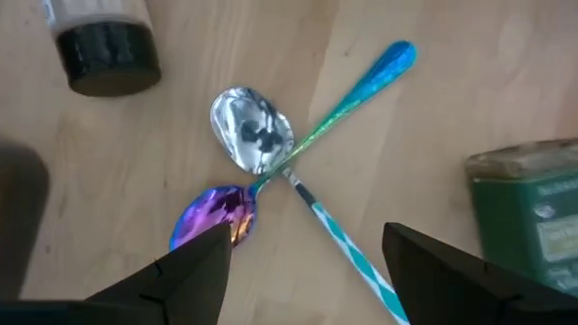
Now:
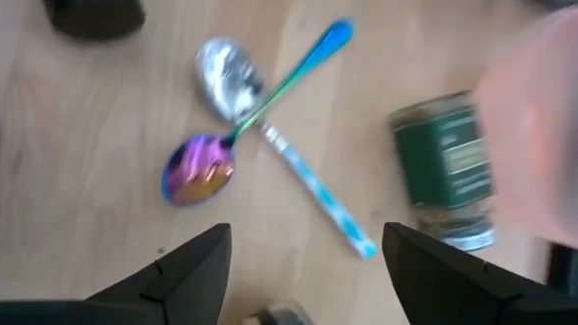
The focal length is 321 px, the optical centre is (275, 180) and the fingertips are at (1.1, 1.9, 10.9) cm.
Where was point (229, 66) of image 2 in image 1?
[244, 117]
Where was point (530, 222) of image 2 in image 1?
out of view
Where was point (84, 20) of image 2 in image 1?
[101, 83]
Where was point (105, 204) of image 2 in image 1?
[132, 250]
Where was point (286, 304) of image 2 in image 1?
out of view
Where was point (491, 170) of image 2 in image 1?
out of view
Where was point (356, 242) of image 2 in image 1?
[398, 319]
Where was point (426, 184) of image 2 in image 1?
[511, 262]
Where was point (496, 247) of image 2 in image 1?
out of view
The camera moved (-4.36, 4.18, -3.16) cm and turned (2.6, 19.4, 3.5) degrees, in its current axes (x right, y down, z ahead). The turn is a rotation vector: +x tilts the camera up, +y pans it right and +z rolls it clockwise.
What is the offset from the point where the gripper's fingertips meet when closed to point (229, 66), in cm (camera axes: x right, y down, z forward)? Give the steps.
Same point in image 1: (244, 117)
Lens distortion: small
Corrected for the turn = (244, 117) rotated by (-2.6, -19.4, -3.5) degrees = (123, 132)
Parallax in x = 123 - 229 = -106 px
Pixels from centre = 123 - 275 = -152 px
Depth = (focal length * move right - pixels from centre * move ahead) / parallax = (321 * (-4.36) - (-152) * (-3.16)) / (-106) = (-1399.56 - 480.32) / (-106) = -1879.88 / (-106) = 17.7 cm
Right of the camera = (x - centre x) * depth / focal length = (229 - 275) * 17.7 / 321 = -2.5 cm
Down from the camera = (y - centre y) * depth / focal length = (66 - 180) * 17.7 / 321 = -6.3 cm
Offset = (right, down, depth) - fingertips = (-2.5, -6.3, 17.7) - (1.1, 1.9, 10.9) = (-3.6, -8.2, 6.8) cm
Is that point where the fingertips would close? no
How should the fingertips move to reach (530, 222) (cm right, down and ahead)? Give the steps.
Same point in image 1: out of view, so can't triangulate
Estimated depth ≈ 22.2 cm
Right of the camera ≈ 18.0 cm
Down from the camera ≈ 3.0 cm
Offset = (right, down, depth) - fingertips = (18.0, 3.0, 22.2) - (1.1, 1.9, 10.9) = (16.9, 1.1, 11.3) cm
Is that point where the fingertips would close? no
